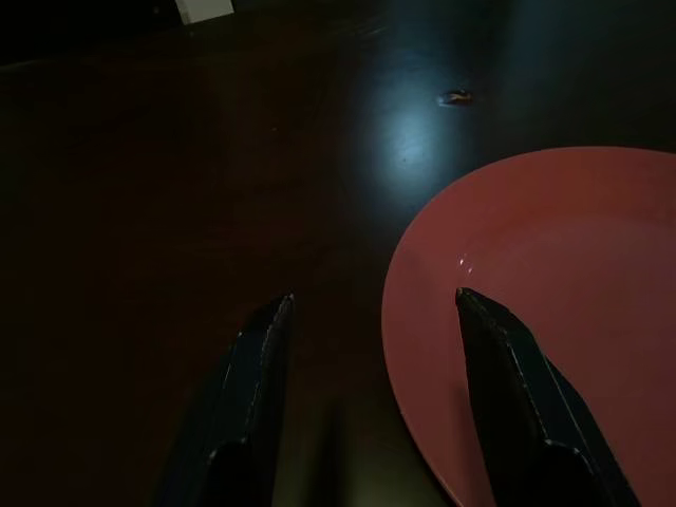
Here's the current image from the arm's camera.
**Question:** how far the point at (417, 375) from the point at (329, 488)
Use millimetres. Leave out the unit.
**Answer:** 48

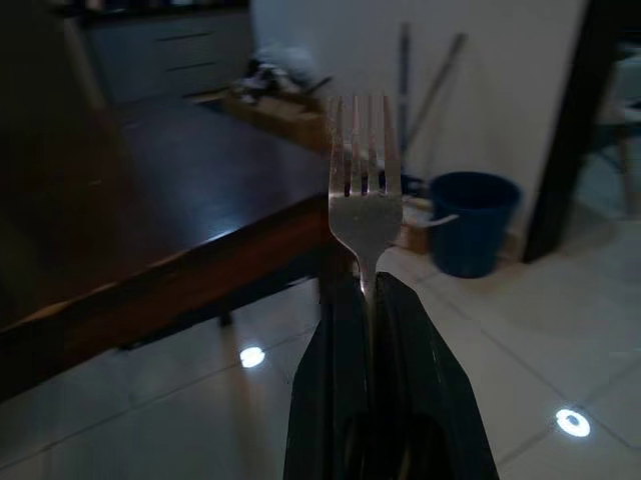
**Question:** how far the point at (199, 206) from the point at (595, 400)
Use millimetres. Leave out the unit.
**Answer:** 950

